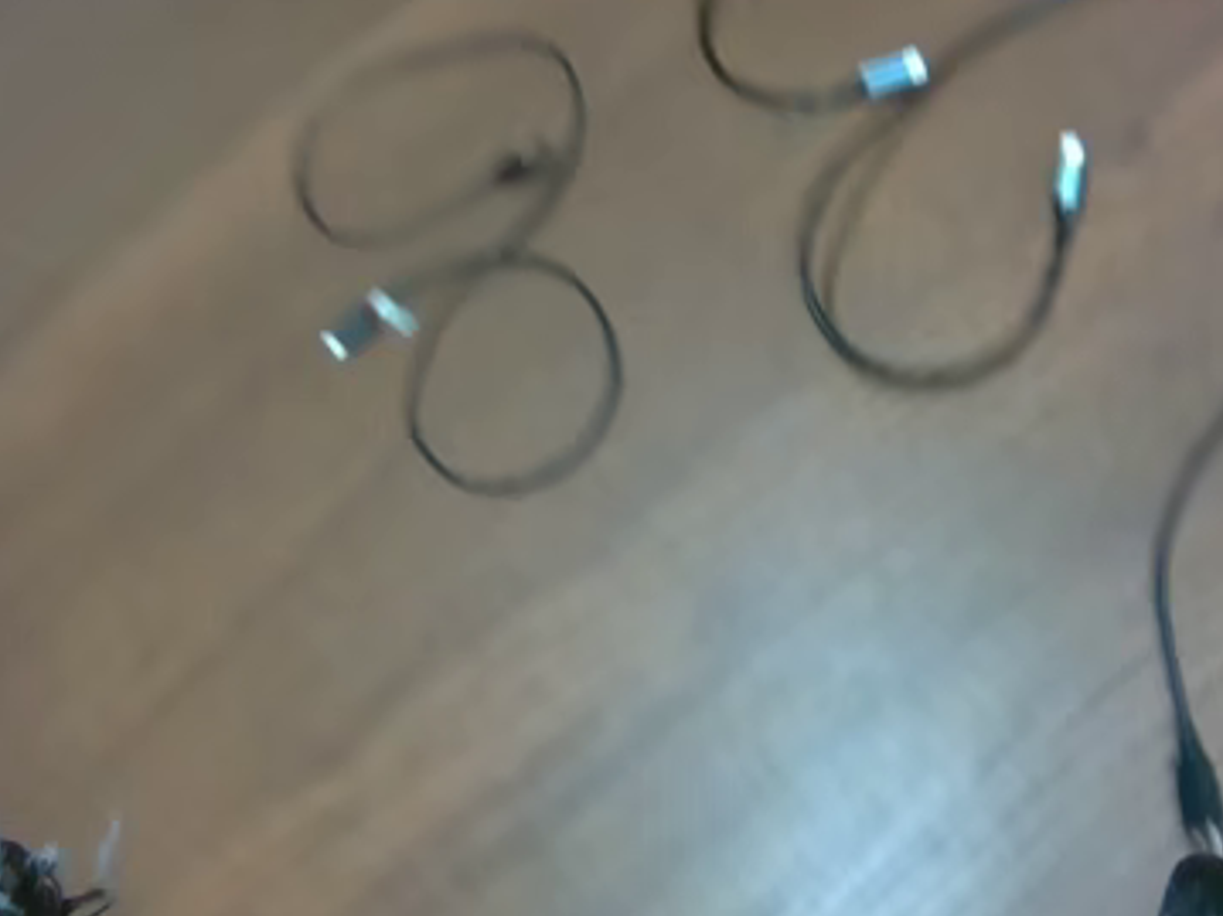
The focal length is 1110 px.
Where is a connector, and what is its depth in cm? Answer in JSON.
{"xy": [376, 318], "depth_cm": 58.9}
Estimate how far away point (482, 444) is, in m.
0.54
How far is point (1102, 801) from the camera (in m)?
0.40
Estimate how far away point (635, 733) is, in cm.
47.1
